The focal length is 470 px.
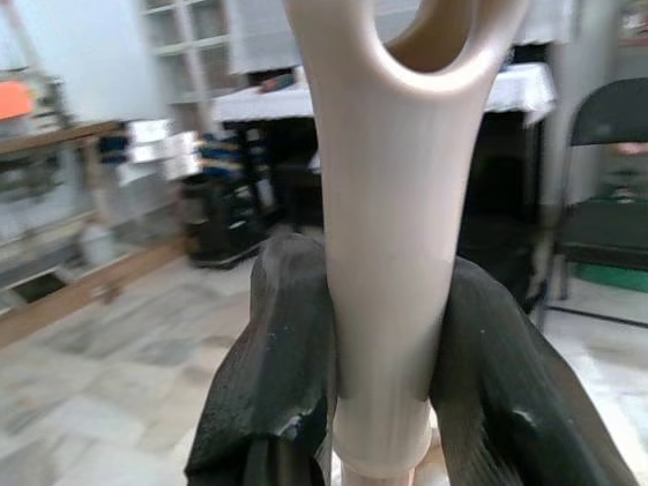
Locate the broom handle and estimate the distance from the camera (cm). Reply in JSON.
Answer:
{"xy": [392, 229], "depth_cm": 6.6}

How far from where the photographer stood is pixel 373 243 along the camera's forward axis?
67mm

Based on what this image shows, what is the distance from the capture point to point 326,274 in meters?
0.080

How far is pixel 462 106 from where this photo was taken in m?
0.060

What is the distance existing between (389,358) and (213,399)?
2.9cm

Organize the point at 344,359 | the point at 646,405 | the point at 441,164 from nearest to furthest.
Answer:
the point at 441,164, the point at 344,359, the point at 646,405

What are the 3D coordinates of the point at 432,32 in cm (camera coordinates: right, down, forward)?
(1.5, -3.0, 6.5)

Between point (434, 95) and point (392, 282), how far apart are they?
27 mm

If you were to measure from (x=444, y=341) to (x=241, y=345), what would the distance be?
0.034 meters

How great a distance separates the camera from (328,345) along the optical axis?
72mm

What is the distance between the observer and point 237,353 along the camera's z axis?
7.3cm

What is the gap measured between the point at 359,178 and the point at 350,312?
23 mm

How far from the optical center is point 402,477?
0.107 meters

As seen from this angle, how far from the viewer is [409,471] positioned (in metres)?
0.105

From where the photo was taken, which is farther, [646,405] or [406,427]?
[646,405]

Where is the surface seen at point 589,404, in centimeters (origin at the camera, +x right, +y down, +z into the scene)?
(3.7, 2.2, 6.3)

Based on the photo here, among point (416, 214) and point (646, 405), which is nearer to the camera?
point (416, 214)

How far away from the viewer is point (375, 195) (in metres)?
0.064
